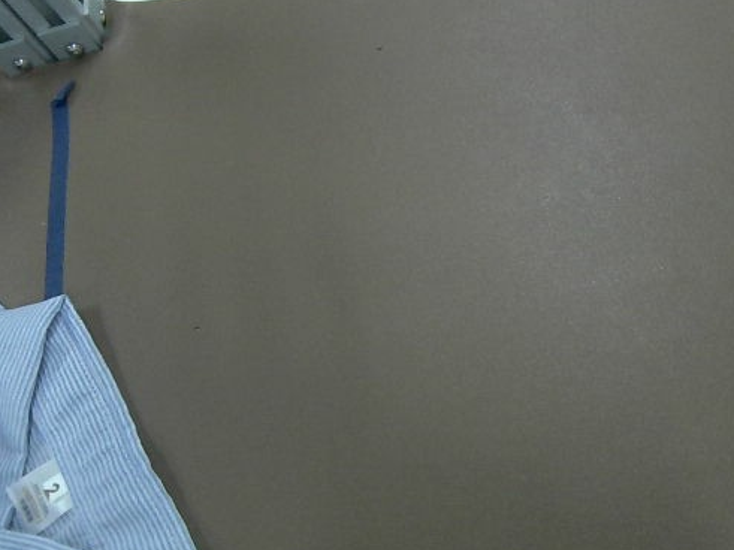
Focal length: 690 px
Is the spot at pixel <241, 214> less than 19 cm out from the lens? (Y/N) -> N.
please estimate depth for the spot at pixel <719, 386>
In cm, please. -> It's about 26.4 cm away.
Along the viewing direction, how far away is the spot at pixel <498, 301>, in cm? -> Roughly 29.9 cm from the viewpoint.
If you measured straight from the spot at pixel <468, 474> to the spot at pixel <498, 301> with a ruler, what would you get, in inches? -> Looks like 2.9 in.
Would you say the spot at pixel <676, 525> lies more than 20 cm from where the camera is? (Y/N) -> Y.
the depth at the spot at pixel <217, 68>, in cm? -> Roughly 39.3 cm.
